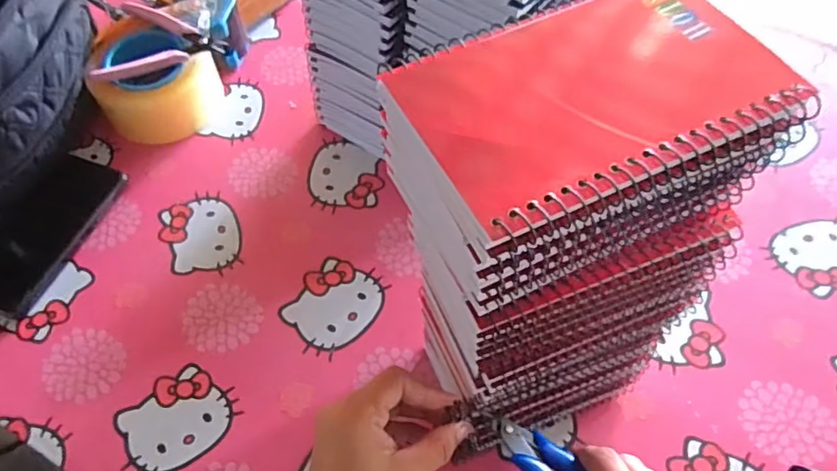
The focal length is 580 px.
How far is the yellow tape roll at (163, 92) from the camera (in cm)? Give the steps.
Endpoints: (87, 82), (223, 82)
True size ≈ 13.8 cm
Size in pixels = 223 - 87 = 136 px
Distance from the camera = focal length × true size / size in pixels = 580 × 13.8 / 136 = 58.9 cm
